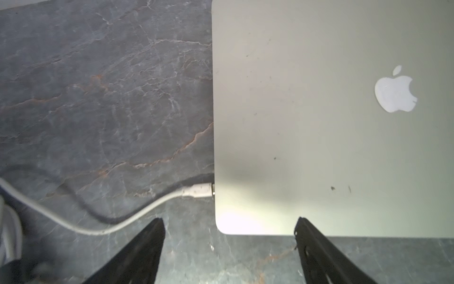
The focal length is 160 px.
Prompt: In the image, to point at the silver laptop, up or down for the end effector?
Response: Up.

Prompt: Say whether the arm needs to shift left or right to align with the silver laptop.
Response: Right.

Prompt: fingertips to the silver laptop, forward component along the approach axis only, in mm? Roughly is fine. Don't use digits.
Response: Eighty-two millimetres.

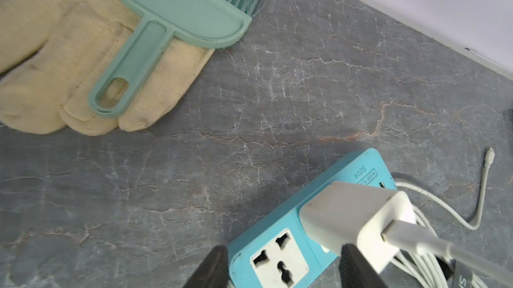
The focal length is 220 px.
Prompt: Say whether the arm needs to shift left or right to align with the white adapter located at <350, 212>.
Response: Right.

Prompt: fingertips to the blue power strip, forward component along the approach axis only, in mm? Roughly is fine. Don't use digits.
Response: Ninety-eight millimetres.

